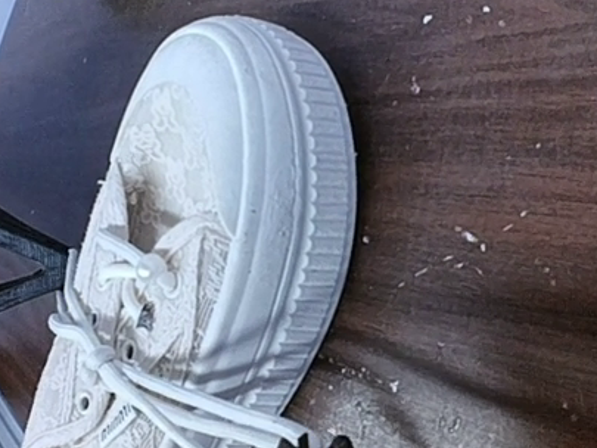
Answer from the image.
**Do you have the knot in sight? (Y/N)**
Y

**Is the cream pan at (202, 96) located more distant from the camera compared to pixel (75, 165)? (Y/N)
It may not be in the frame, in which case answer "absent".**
absent

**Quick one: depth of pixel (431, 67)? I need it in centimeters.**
About 15.2 cm

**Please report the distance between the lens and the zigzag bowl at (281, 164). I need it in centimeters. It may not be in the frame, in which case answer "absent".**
absent

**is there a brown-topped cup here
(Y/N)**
N

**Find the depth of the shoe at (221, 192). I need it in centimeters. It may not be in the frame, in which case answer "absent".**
About 13.9 cm

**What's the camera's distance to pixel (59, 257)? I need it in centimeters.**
About 23.0 cm

